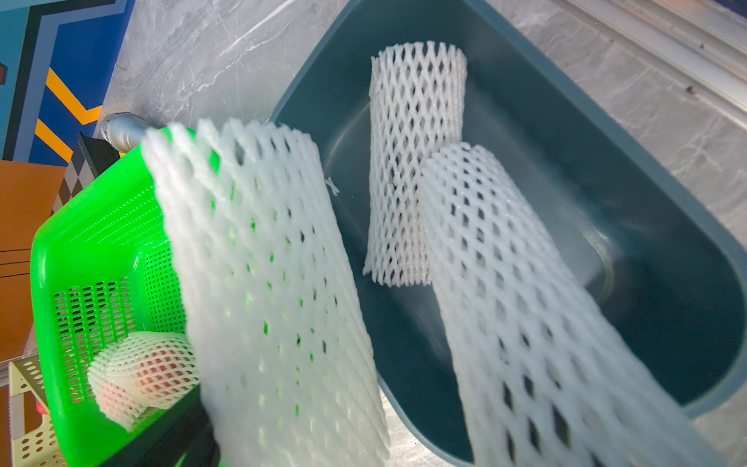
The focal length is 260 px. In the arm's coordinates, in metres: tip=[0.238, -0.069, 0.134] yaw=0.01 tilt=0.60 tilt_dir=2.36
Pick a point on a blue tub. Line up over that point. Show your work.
Blue tub: at (606, 141)
Spot straight below the gripper: (434, 291)
Gap right in the image: about 0.082 m
Gap up in the image: about 0.084 m
Image right, in the arm's axes = (cos(yaw), sin(yaw)) = (cos(0.01), sin(0.01)) = (1.000, 0.010)
Image up, in the arm's axes = (-sin(yaw), cos(yaw)) = (-0.010, 1.000)
Move = gap right * image right + gap up * image up = 0.082 * (1.000, 0.010) + 0.084 * (-0.010, 1.000) = (0.081, 0.085) m
New position = tip + move = (0.238, -0.069) + (0.081, 0.085) = (0.319, 0.016) m
Distance to move = sqrt(0.081^2 + 0.085^2) = 0.117 m
Already lined up (within 0.02 m)? 0.117 >= 0.02, so no
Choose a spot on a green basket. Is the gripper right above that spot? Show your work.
Green basket: at (80, 227)
Spot straight below the gripper: (434, 291)
Gap right in the image: about -0.368 m
Gap up in the image: about 0.039 m
Image right, in the arm's axes = (cos(yaw), sin(yaw)) = (cos(0.01), sin(0.01)) = (1.000, 0.010)
Image up, in the arm's axes = (-sin(yaw), cos(yaw)) = (-0.010, 1.000)
Move = gap right * image right + gap up * image up = -0.368 * (1.000, 0.010) + 0.039 * (-0.010, 1.000) = (-0.368, 0.035) m
New position = tip + move = (0.238, -0.069) + (-0.368, 0.035) = (-0.130, -0.034) m
Distance to move = sqrt((-0.368)^2 + 0.035^2) = 0.370 m
Lined up (within 0.02 m)? 0.370 >= 0.02, so no
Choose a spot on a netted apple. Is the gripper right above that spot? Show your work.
Netted apple: at (153, 369)
Spot straight below the gripper: (434, 291)
Gap right in the image: about -0.276 m
Gap up in the image: about -0.099 m
Image right, in the arm's axes = (cos(yaw), sin(yaw)) = (cos(0.01), sin(0.01)) = (1.000, 0.010)
Image up, in the arm's axes = (-sin(yaw), cos(yaw)) = (-0.010, 1.000)
Move = gap right * image right + gap up * image up = -0.276 * (1.000, 0.010) + (-0.099) * (-0.010, 1.000) = (-0.275, -0.102) m
New position = tip + move = (0.238, -0.069) + (-0.275, -0.102) = (-0.037, -0.171) m
Distance to move = sqrt((-0.275)^2 + (-0.102)^2) = 0.293 m
Lined up (within 0.02 m)? 0.293 >= 0.02, so no
